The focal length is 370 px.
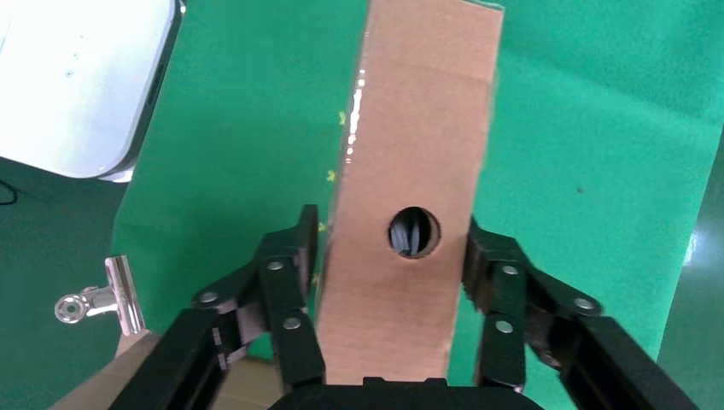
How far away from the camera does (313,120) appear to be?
38.4 cm

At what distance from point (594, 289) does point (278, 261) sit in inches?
16.10

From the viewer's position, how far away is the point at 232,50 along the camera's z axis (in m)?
0.381

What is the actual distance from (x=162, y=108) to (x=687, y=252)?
586 millimetres

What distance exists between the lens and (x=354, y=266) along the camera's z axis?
0.134 m

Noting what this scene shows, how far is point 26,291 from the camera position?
1067 millimetres

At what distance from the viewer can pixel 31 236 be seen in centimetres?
105.6

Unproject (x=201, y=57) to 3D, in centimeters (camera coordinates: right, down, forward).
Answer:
(-16.7, -15.5, 37.9)

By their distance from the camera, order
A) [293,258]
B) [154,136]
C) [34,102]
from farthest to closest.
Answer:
[34,102] → [154,136] → [293,258]

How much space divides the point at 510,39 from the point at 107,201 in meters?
1.127

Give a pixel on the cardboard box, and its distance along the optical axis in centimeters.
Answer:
[410,196], 13.5 centimeters

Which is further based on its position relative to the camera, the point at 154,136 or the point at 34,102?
the point at 34,102

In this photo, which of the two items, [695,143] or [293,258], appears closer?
[293,258]

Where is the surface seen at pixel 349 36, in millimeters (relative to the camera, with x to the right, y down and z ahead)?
(-16, -180, 388)

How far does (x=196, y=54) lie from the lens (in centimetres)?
37.8

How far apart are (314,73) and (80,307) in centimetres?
30.4

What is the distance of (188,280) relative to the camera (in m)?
0.374

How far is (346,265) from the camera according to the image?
0.438ft
